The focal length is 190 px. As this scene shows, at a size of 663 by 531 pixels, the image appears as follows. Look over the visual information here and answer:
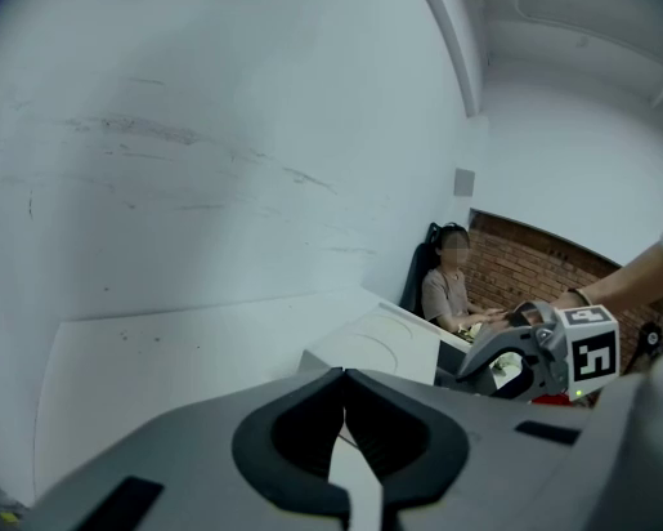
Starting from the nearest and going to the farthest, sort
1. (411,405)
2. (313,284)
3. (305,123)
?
(411,405)
(305,123)
(313,284)

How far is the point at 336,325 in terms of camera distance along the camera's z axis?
425mm

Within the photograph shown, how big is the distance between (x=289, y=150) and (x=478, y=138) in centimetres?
168.0

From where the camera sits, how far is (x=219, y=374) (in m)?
0.216

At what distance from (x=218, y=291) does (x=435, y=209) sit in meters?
1.294

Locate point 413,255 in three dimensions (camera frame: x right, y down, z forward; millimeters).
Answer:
(499, -61, 1119)

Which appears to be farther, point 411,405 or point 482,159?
point 482,159

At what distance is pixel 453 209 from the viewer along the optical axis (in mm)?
1409

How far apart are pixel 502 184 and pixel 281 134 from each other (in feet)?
5.526

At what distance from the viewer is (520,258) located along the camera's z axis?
1.196m

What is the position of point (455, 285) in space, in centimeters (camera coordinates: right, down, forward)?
(75.1, 11.8, 104.9)

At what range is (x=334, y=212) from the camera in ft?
1.687

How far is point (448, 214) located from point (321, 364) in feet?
5.492

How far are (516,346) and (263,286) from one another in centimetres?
46.8

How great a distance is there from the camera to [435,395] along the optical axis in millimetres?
61

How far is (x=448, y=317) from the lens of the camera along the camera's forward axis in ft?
2.874

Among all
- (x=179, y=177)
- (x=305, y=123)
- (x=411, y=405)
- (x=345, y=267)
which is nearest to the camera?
(x=411, y=405)

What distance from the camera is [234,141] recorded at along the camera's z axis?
0.284m

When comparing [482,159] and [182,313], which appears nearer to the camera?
[182,313]

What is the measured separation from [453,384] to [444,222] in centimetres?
149.2

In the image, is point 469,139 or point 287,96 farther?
point 469,139

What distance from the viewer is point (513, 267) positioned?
1239mm

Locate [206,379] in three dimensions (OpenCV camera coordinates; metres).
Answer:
(-0.159, 0.141, 0.201)
